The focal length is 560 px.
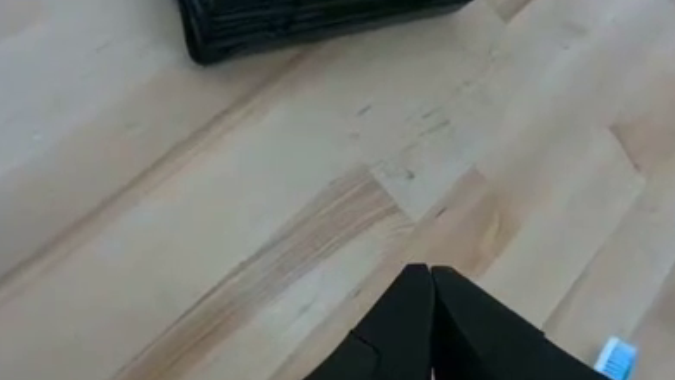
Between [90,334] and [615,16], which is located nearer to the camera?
[90,334]

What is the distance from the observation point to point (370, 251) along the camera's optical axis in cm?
26.4

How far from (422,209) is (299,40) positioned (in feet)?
0.332

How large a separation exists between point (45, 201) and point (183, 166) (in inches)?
2.12

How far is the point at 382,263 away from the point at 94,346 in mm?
125

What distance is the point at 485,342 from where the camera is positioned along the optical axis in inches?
2.81

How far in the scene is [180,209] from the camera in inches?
9.49

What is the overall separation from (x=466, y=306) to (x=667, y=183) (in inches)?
12.22

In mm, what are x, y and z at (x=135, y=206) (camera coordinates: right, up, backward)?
(-82, -7, -236)

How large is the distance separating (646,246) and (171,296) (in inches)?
10.38

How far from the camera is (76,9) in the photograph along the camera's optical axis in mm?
244

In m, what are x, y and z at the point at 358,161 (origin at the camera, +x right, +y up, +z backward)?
(0.010, 0.014, -0.271)

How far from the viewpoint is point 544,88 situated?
1.041 feet

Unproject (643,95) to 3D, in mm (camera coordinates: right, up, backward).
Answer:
(195, 60, -342)

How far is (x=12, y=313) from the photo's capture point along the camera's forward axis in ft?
0.705

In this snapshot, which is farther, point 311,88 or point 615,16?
point 615,16

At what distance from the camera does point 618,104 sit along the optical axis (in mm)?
333

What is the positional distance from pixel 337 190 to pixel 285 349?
7.5cm

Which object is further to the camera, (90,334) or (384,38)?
(384,38)

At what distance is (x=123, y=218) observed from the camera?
0.233 meters

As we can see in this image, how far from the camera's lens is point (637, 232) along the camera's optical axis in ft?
1.040
